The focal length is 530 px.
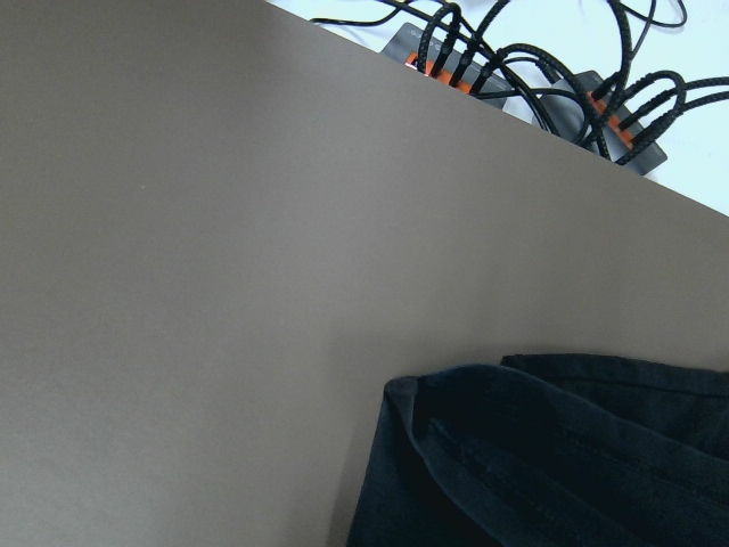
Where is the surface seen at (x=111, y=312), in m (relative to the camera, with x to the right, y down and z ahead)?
(-0.108, 0.015, 0.225)

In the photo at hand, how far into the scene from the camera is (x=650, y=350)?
11.00 inches

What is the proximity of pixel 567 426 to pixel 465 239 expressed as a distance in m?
0.103

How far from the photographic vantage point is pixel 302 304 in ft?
0.803

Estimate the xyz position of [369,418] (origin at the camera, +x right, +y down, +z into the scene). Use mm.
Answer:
(2, 63, 234)

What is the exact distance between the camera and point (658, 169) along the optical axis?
0.429 m

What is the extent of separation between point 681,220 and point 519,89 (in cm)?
13.4

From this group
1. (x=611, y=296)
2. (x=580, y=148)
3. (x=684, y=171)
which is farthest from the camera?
(x=684, y=171)

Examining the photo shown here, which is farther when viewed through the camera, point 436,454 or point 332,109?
point 332,109

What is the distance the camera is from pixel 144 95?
264 mm

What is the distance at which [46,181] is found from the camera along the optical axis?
238mm

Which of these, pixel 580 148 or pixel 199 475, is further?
pixel 580 148

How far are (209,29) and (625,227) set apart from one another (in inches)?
10.12

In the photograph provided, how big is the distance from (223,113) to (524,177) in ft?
0.548

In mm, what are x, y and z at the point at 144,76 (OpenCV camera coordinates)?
(-112, -101, 267)

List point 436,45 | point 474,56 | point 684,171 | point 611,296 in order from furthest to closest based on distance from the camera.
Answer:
1. point 684,171
2. point 436,45
3. point 474,56
4. point 611,296

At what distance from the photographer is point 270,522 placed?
0.211 metres

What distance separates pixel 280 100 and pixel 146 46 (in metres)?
0.074

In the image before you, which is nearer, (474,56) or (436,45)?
(474,56)

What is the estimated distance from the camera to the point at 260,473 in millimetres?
216

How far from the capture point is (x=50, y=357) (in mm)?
213

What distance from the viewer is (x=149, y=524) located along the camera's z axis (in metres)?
0.201

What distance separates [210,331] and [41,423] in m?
0.072
